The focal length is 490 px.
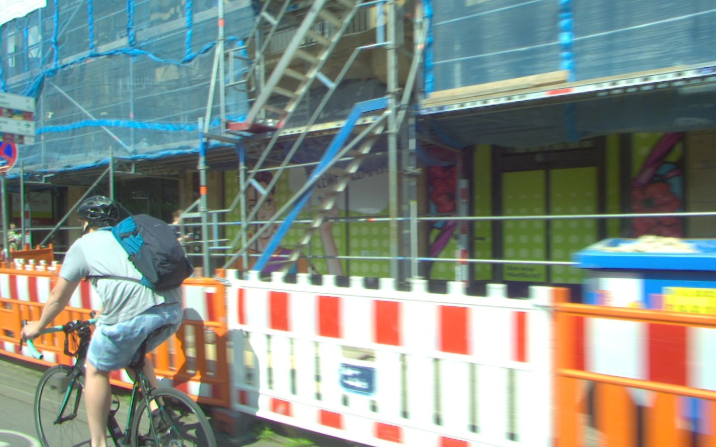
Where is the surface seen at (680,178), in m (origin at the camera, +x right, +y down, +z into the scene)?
(4.15, -0.56, 6.41)

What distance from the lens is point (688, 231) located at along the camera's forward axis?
20.8 ft

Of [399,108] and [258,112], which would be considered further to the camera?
[258,112]

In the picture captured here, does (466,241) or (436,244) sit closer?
(466,241)

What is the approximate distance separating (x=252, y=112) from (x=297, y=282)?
4079mm

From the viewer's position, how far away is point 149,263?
8.39 ft

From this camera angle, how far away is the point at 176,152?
26.8ft

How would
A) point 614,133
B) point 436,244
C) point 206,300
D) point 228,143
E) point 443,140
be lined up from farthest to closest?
point 436,244 → point 228,143 → point 443,140 → point 614,133 → point 206,300

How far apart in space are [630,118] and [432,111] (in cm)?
198

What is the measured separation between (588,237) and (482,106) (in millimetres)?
3436

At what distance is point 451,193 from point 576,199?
188 centimetres

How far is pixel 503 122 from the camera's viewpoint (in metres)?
5.47

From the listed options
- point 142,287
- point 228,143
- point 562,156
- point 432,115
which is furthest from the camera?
point 562,156

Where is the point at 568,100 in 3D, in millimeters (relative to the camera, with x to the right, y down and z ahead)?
(2138, -1195, 5048)

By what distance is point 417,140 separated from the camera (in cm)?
587

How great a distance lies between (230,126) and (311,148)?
1.13 meters

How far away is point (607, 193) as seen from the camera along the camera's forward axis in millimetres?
7276

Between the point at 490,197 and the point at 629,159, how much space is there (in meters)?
2.07

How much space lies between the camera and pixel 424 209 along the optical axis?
808 centimetres

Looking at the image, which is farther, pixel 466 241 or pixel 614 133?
pixel 466 241

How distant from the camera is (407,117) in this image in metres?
5.31

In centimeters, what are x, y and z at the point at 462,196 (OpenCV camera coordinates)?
(136, -34, 645)

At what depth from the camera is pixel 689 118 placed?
15.3 ft
